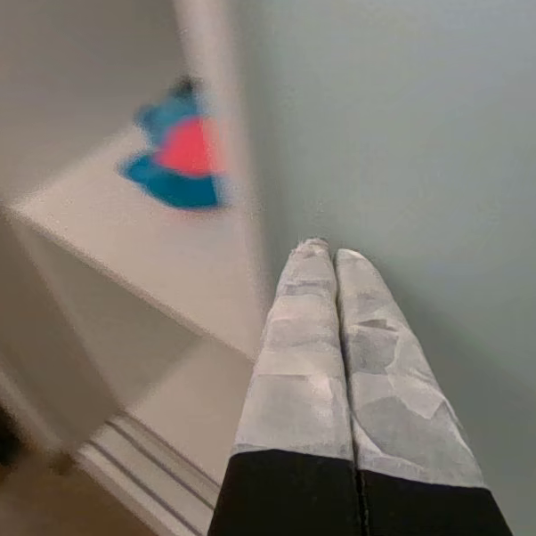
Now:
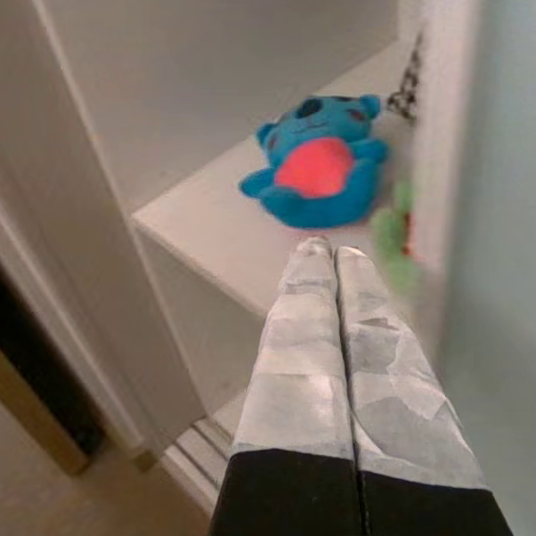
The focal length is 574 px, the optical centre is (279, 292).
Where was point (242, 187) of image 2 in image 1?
[124, 172]
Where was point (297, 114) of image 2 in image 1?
[174, 94]
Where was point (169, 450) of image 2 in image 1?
[86, 450]
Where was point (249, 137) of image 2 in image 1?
[126, 123]
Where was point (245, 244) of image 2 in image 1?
[130, 230]
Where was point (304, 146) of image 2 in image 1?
[182, 126]
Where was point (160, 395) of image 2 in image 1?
[70, 394]
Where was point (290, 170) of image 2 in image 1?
[169, 151]
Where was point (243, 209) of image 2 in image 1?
[128, 195]
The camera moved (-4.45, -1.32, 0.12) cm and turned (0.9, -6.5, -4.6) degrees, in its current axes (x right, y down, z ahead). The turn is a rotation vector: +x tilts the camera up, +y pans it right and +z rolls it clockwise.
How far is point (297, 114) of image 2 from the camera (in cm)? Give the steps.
In image 1: (174, 94)
Lens distortion: small
With the camera's turn undone = (174, 94) rotated by (-0.9, 6.5, 4.6) degrees = (256, 101)
Parallax in x = 256 − 297 = -41 px
Pixels from centre = 256 − 279 = -23 px
Depth = (focal length × move right − pixels from centre × move ahead) / parallax = (574 × (-4.45) − (-23) × 0.12) / (-41) = (-2554.3 − (-2.76)) / (-41) = -2551.54 / (-41) = 62.2 cm
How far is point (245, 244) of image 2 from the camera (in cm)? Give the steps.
In image 1: (130, 230)
Lens distortion: small
With the camera's turn undone = (130, 230) rotated by (-0.9, 6.5, 4.6) degrees = (203, 231)
Parallax in x = 203 − 245 = -42 px
Pixels from centre = 203 − 279 = -76 px
Depth = (focal length × move right − pixels from centre × move ahead) / parallax = (574 × (-4.45) − (-76) × 0.12) / (-42) = (-2554.3 − (-9.12)) / (-42) = -2545.18 / (-42) = 60.6 cm
